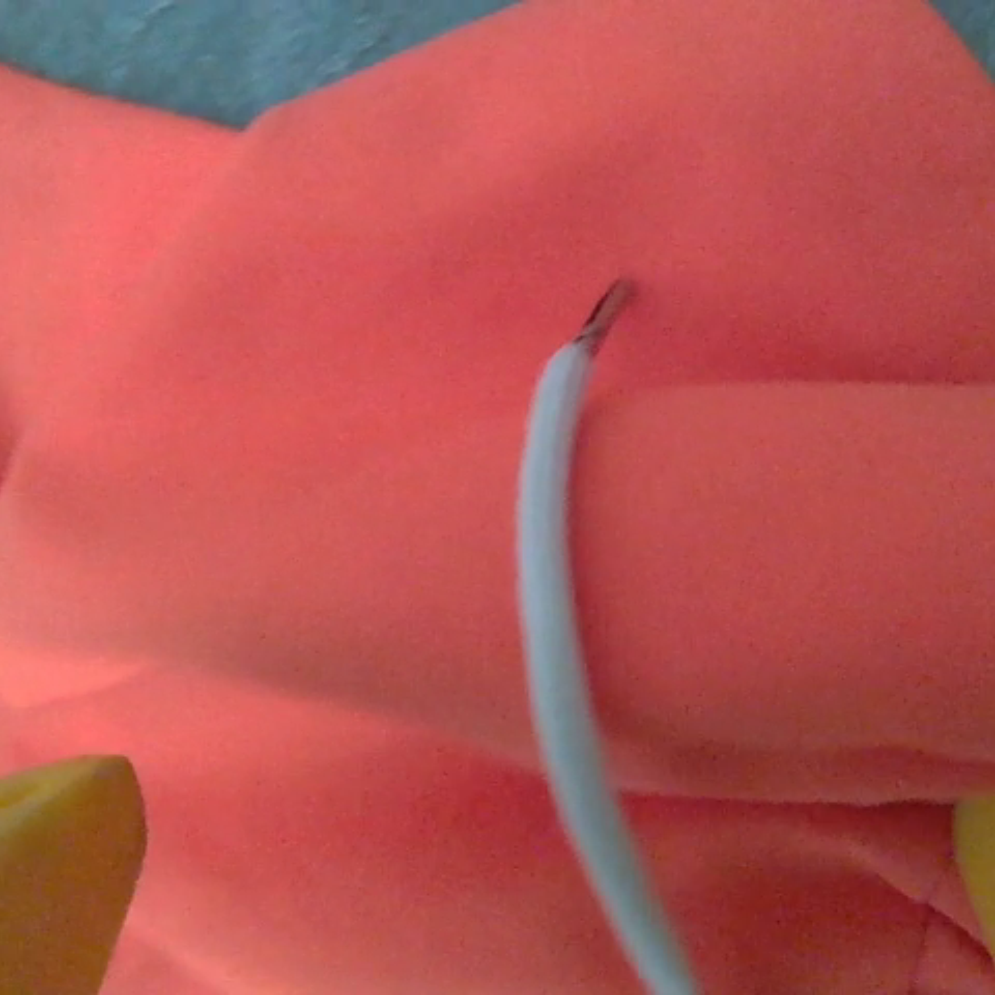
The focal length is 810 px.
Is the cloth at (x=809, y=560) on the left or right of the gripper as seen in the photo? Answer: right
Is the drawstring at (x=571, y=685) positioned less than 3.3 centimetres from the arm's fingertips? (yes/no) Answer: yes
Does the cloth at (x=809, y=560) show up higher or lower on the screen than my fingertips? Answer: higher
